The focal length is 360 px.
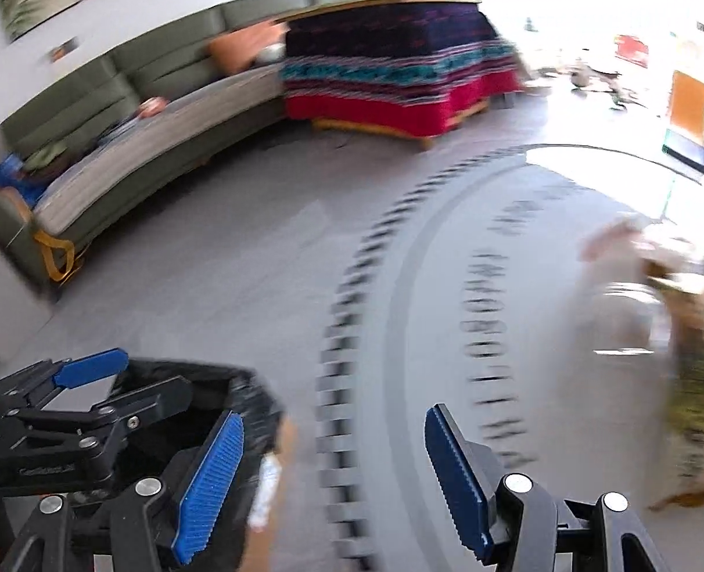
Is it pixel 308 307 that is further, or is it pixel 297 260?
pixel 297 260

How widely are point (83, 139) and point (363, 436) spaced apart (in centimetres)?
202.6

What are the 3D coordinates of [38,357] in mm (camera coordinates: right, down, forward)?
(-1277, 249, 1012)

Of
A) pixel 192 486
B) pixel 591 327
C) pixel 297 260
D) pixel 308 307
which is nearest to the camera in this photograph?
pixel 192 486

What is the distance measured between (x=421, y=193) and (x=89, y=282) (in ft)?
4.962

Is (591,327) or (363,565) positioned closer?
(363,565)

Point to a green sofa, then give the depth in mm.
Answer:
[83,100], 1363 mm

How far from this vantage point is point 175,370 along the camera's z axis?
0.558 meters

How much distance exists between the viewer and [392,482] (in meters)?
0.200

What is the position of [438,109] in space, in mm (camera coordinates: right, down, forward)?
(350, -713, 1279)

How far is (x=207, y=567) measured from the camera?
1.057 feet

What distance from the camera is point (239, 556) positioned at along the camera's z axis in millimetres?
397

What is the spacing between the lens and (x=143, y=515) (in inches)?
2.15

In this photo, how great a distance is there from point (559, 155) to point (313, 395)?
65.8 cm

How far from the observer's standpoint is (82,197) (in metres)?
1.153

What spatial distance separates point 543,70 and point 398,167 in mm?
1500

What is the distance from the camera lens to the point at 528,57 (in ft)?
5.051

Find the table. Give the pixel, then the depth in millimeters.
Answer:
(449, 283), 313 millimeters

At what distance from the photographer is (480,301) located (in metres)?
0.293
